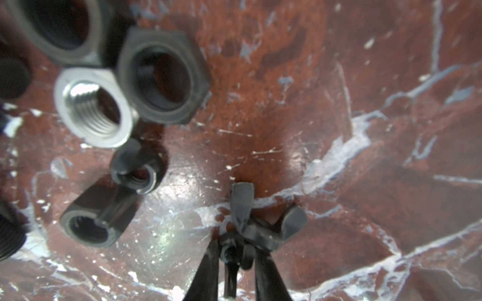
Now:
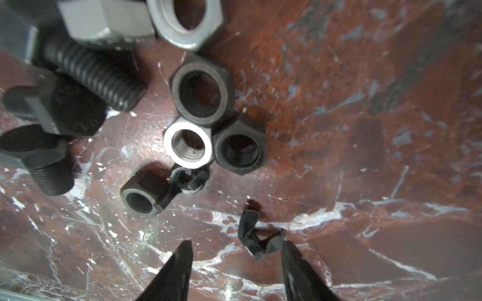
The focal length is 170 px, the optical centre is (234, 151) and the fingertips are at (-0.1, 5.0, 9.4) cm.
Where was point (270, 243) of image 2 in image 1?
[285, 223]
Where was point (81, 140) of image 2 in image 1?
[5, 179]
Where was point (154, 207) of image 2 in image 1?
[108, 228]
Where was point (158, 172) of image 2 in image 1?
[106, 181]
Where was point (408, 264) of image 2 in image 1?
out of view
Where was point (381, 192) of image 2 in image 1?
[413, 69]
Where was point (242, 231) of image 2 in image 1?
[237, 218]
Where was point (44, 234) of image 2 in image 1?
out of view
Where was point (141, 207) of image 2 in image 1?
[98, 235]
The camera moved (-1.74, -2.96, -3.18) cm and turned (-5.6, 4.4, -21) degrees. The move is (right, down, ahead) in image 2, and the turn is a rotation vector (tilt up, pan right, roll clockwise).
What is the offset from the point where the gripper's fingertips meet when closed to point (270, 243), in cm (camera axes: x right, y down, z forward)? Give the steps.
In image 1: (285, 223)
Lens distortion: small, but non-square pixels can throw off triangulation
Estimated depth ~ 11.4 cm
Right of the camera ~ 2.4 cm
Down from the camera ~ 5.8 cm
From the fingertips = (right, down, depth) - fingertips = (2.4, 5.8, 11.4) - (-0.1, 5.0, 9.4) = (2.5, 0.8, 2.0) cm
If I closed now, would that point be between the fingertips? maybe
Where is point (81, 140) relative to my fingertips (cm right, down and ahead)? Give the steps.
In image 1: (5, 179)
Lens distortion: small
Corrected for the turn = (5, 179) rotated by (5.6, -4.4, 21) degrees = (-30, 68)
Shift in x = -30 - 81 = -111 px
Pixels from centre = -30 - 234 = -264 px
Depth = (focal length * move right - pixels from centre * move ahead) / shift = (170 * (-1.74) - (-264) * (-3.18)) / (-111) = (-295.8 - 839.52) / (-111) = -1135.32 / (-111) = 10.2 cm
Right of the camera = (x - centre x) * depth / focal length = (81 - 234) * 10.2 / 170 = -9.2 cm
Down from the camera = (y - centre y) * depth / focal length = (140 - 151) * 10.2 / 170 = -0.7 cm
From the fingertips = (right, down, depth) - fingertips = (-9.2, -0.7, 10.2) - (-0.1, 5.0, 9.4) = (-9.1, -5.7, 0.8) cm
If I closed now, would that point be between the fingertips? no
